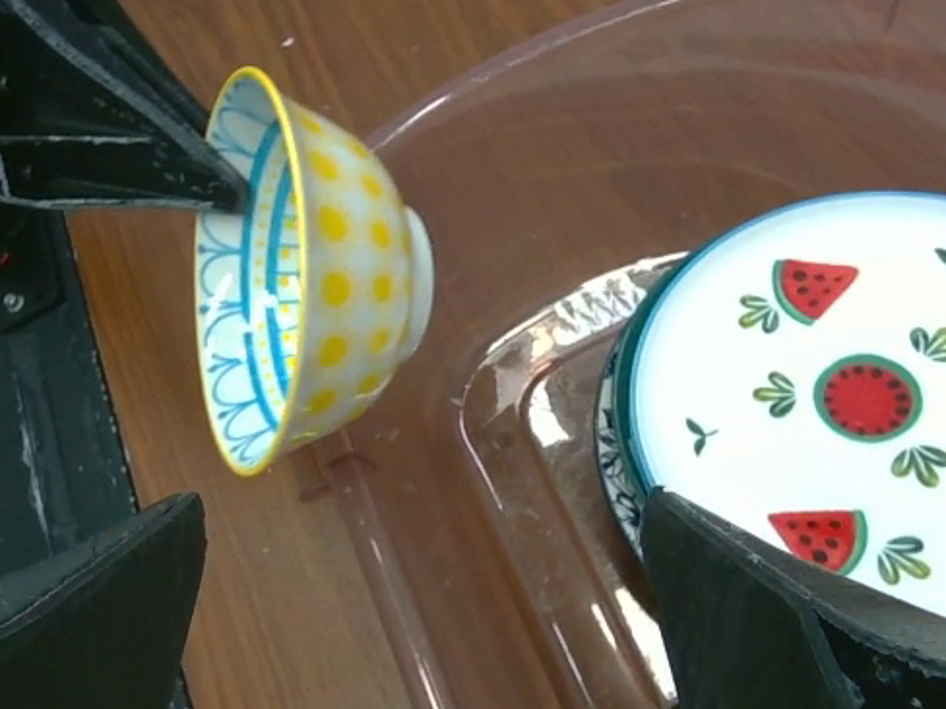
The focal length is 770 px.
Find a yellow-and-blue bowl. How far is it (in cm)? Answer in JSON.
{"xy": [316, 279], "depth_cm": 18.3}
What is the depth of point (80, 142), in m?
0.25
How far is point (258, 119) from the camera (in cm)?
23.7
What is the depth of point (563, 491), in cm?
41.2
